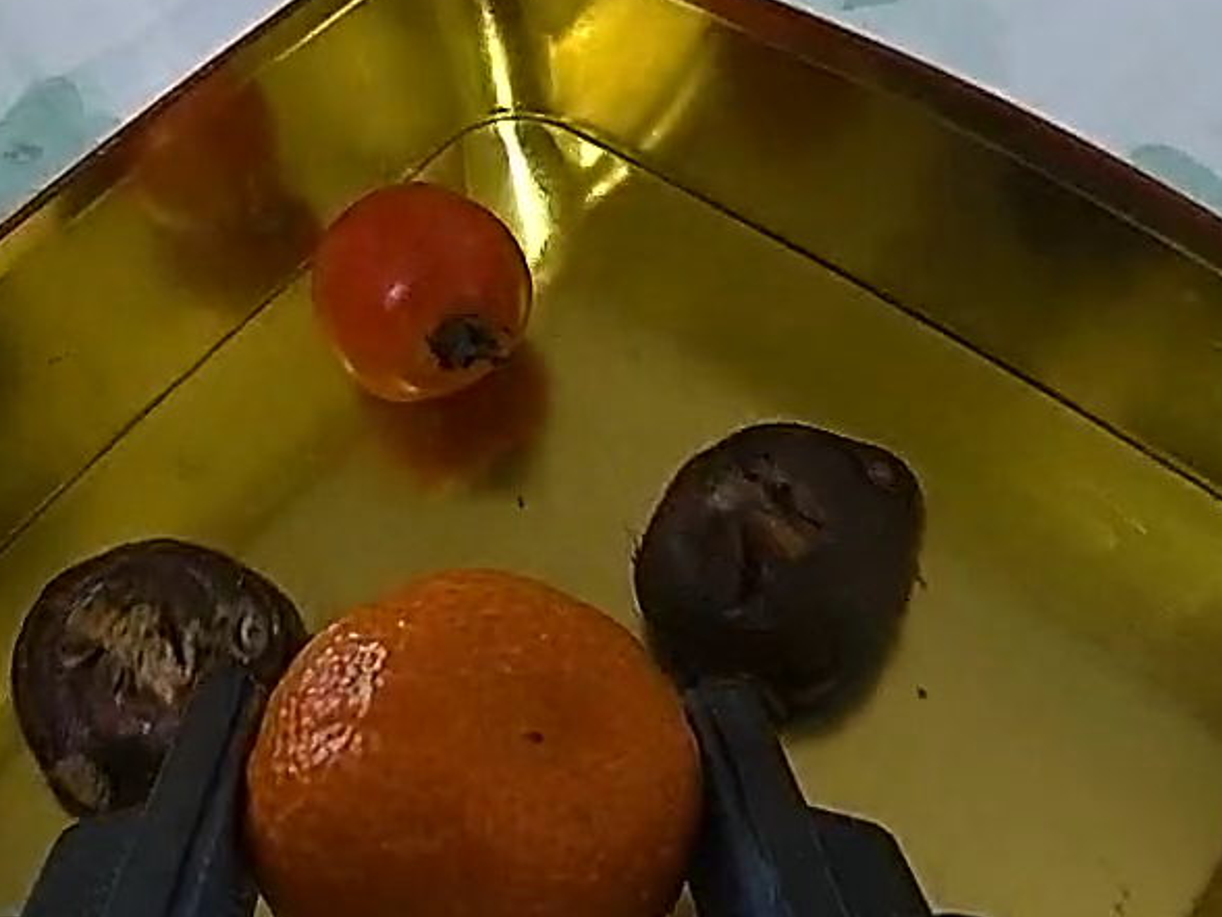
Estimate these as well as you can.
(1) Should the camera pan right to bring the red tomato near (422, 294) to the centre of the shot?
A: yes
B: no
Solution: B
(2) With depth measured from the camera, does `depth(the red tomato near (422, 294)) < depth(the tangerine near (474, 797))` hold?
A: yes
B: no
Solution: B
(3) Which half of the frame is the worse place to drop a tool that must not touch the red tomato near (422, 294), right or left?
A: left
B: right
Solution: A
